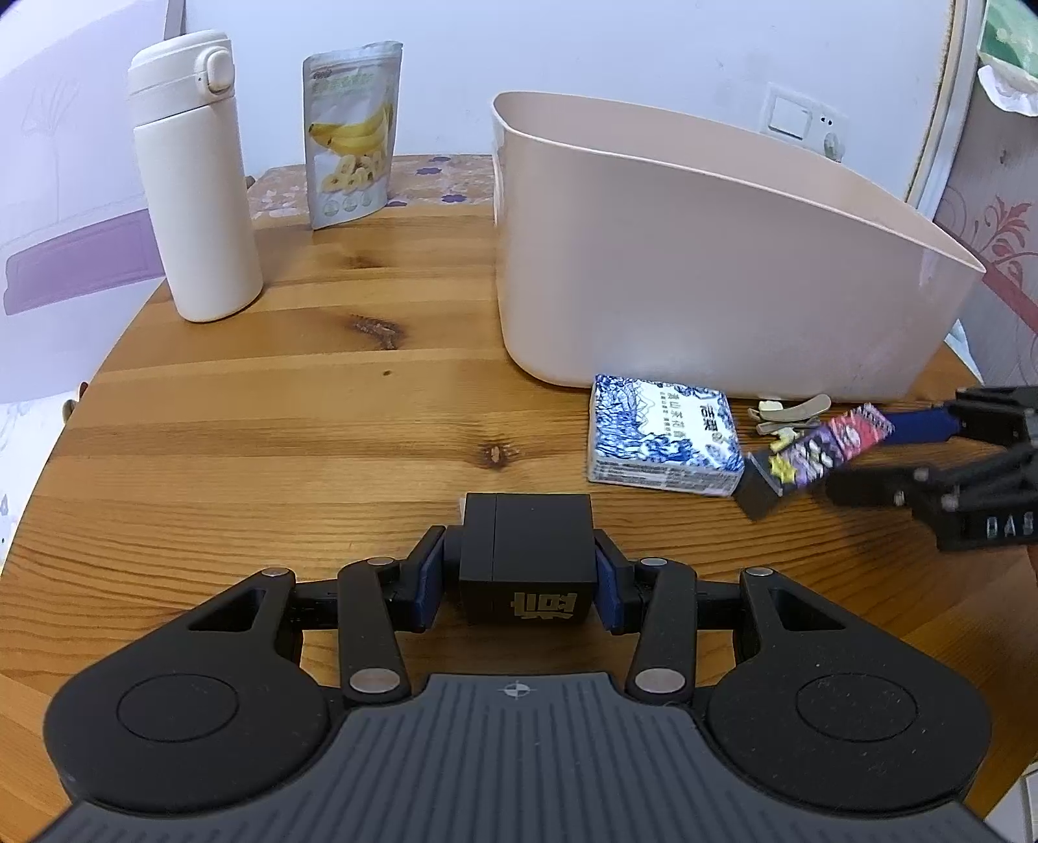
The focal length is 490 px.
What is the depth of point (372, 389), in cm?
22.6
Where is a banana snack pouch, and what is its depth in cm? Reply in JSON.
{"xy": [351, 89], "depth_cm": 29.6}
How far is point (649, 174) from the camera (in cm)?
14.3
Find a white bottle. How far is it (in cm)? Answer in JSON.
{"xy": [181, 80], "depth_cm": 15.1}
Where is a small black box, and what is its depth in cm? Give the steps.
Location: (527, 548)
Edges: (461, 557), (595, 558)
Span in pixels = √((595 - 461)² + (558 - 557)²) = 134 px
Real span ≈ 3.6 cm
Distance from the camera = focal length · real span / span in pixels = 490 · 3.6 / 134 = 13.2 cm
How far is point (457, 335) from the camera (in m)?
0.26
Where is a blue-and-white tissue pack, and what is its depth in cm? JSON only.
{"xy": [657, 434], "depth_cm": 19.0}
